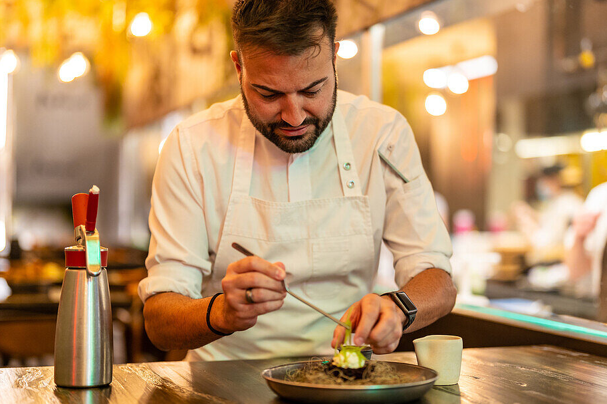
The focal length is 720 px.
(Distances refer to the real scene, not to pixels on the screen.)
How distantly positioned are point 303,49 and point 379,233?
1.85 ft

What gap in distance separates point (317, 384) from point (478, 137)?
673cm

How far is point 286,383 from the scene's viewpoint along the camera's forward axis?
3.71ft

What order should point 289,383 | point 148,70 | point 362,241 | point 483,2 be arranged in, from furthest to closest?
point 148,70 → point 483,2 → point 362,241 → point 289,383

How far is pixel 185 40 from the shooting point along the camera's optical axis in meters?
5.77

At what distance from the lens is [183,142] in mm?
1797

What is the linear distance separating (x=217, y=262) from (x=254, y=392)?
1.84ft

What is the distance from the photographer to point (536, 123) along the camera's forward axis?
6.82 meters

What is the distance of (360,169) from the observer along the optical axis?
6.11 ft

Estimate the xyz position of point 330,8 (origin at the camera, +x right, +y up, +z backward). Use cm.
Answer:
(6, 43, -162)

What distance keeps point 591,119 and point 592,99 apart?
453mm

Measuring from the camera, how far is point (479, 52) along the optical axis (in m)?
7.05

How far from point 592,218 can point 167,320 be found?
2674mm

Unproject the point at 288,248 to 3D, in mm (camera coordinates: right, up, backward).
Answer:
(-37, -114, -1779)

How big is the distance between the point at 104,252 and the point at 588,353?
114 cm

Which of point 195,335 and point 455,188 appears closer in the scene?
point 195,335

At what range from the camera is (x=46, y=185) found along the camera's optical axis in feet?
29.4

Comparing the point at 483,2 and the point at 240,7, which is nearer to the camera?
the point at 240,7

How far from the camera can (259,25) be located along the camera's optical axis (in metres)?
1.54

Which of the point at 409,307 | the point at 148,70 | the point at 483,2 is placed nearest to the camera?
the point at 409,307

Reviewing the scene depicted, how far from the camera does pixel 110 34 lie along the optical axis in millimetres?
7276

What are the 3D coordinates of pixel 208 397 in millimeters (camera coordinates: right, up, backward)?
(-161, -330, -1228)

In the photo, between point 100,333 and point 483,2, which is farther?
point 483,2
